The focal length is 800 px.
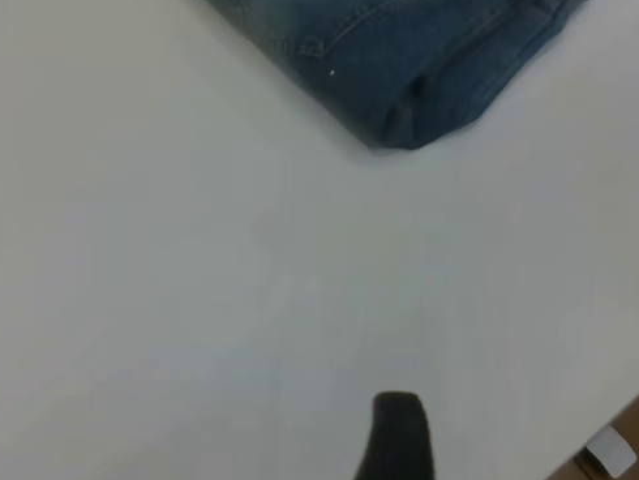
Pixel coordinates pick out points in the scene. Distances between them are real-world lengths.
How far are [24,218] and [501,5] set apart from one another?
0.374 m

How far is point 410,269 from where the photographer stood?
519 millimetres

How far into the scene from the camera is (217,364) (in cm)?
47.4

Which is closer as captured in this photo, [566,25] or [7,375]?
[7,375]

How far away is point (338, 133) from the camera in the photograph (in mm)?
584

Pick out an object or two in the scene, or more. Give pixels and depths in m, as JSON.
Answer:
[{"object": "pants", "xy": [407, 31], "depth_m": 0.583}]

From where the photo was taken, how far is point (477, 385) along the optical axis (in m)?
0.473

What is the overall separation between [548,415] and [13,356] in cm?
31.6

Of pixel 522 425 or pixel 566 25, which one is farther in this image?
pixel 566 25

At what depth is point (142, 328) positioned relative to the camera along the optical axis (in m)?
0.487

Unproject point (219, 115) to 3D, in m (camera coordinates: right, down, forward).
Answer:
(-0.073, -0.091, 0.590)

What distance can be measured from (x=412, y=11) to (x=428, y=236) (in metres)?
0.173

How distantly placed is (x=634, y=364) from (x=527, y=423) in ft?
0.266

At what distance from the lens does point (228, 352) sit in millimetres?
479

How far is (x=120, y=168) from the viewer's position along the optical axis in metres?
0.558

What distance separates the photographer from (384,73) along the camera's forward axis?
0.568m

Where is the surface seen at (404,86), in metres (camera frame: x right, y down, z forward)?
(0.060, -0.107, 0.565)
